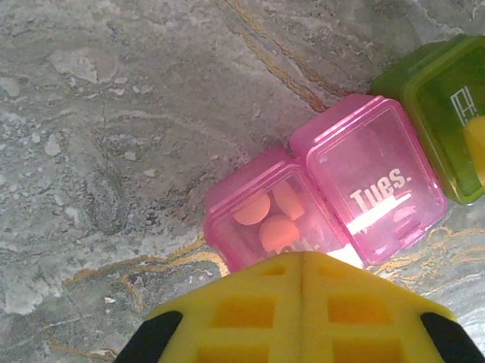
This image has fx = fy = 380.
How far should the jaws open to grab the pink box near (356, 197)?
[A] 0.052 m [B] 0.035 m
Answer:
B
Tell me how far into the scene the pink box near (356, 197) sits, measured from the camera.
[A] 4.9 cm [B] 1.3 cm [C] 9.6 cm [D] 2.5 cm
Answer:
C
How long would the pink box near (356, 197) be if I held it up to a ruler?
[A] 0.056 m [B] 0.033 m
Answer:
A
